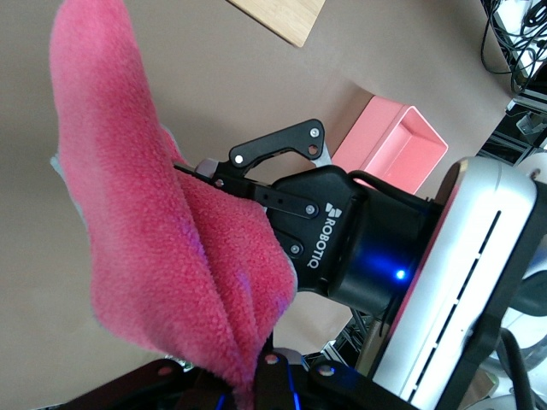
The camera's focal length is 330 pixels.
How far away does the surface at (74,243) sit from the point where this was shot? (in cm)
Roughly 54.1 centimeters
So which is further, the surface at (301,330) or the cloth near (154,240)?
The surface at (301,330)
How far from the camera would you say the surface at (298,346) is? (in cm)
Roughly 125.8 centimeters
